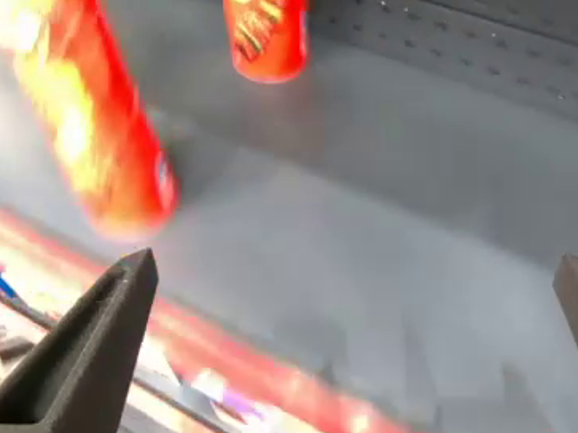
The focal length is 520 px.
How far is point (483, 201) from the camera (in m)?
0.400
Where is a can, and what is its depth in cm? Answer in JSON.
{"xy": [258, 61], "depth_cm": 44.9}
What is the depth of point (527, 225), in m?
0.388
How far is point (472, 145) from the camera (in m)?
0.424
